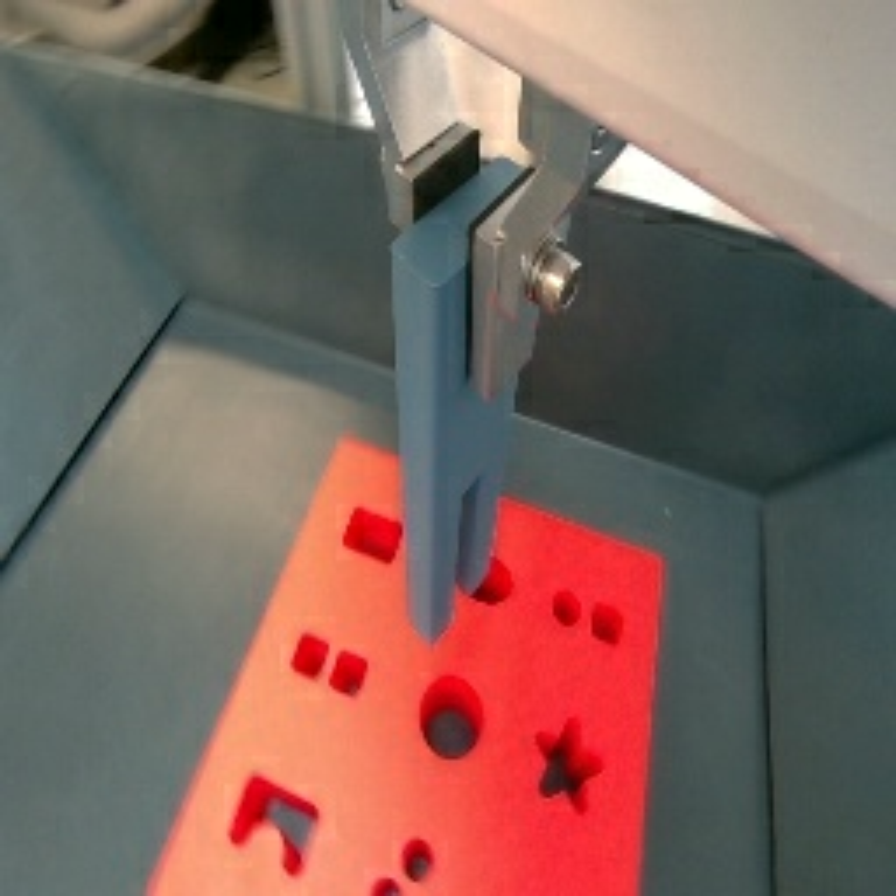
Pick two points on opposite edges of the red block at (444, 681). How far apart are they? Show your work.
Real size ≈ 23.7 cm
Edges: (241, 667), (653, 697)
Size in the image = √((653 − 241)² + (697 − 667)²) = 413 px
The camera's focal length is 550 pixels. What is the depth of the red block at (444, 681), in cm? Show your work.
Distance from the camera = focal length × real size ÷ size in the image = 550 × 23.7 ÷ 413 = 31.6 cm
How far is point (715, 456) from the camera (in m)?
0.43
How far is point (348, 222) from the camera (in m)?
0.43
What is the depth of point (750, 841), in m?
0.32
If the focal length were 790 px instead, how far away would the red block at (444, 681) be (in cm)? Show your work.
Distance from the camera = focal length × real size ÷ size in the image = 790 × 23.7 ÷ 413 = 45.3 cm
